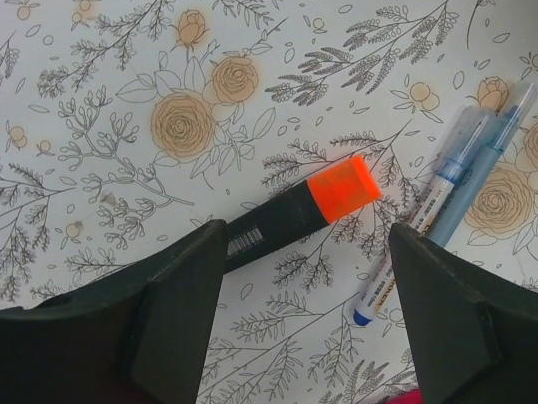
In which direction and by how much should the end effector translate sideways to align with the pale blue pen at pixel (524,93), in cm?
11.0 centimetres to the right
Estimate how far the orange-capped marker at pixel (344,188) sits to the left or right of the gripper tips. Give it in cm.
1.9 centimetres to the right
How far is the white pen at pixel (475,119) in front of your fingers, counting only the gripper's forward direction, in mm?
75 millimetres
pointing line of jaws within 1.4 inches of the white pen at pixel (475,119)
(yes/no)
no
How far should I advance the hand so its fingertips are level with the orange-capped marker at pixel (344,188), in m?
0.048 metres
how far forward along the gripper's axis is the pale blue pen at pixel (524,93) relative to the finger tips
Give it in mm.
81 millimetres
